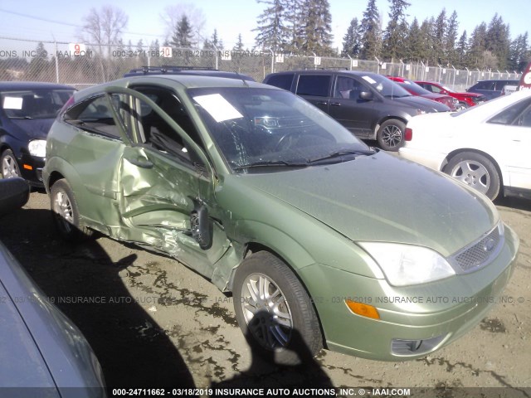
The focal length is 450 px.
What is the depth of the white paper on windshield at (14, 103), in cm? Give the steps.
Opposite edges: (3, 102), (22, 103)
Actual size ≈ 28.3 cm
Size in the image = sqrt((22 - 3)^2 + (103 - 102)^2) = 19 px
Distance from the camera = focal length * actual size / size in the image = 450 * 28.3 / 19 = 670.3 cm
